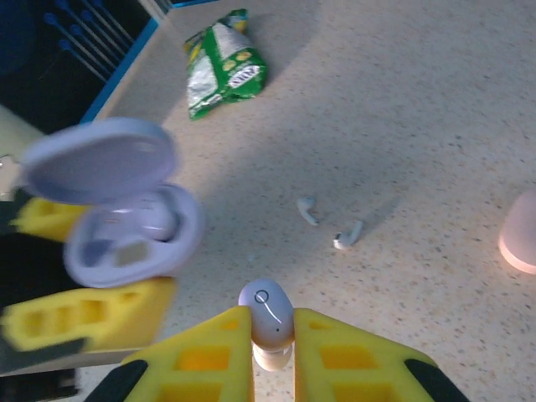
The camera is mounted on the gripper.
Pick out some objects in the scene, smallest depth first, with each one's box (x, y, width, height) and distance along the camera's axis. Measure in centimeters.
1. white wireless earbud: [239, 279, 55, 92]; 9.1 cm
2. white wireless earbud: [131, 193, 47, 48]; 13.3 cm
3. white wireless earbud: [333, 221, 30, 29]; 27.9 cm
4. white wireless earbud: [296, 197, 22, 29]; 31.6 cm
5. green snack bag: [184, 9, 82, 111]; 44.1 cm

